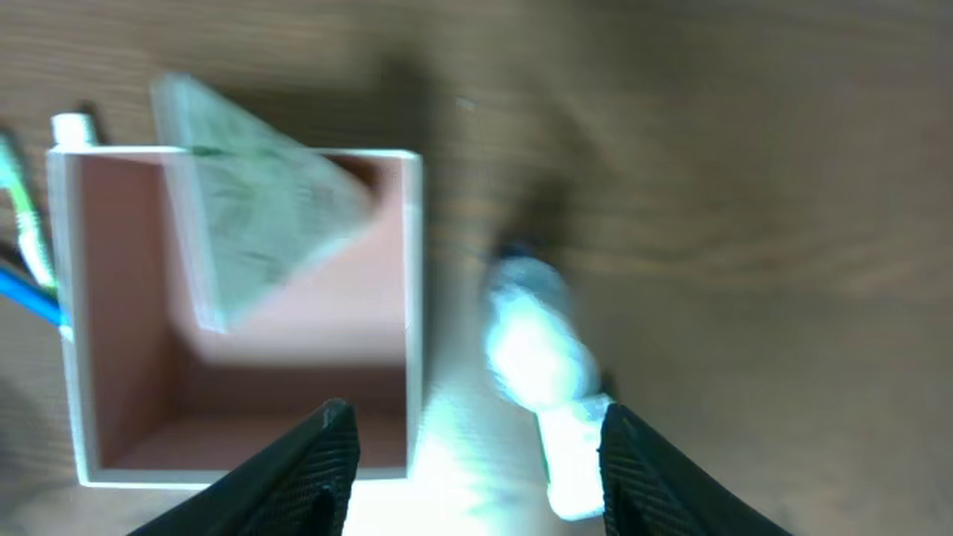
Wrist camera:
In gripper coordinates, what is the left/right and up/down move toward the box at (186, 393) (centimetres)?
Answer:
21.7 cm to the left; 16.7 cm down
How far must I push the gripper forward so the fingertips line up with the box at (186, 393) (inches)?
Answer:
8.5 in
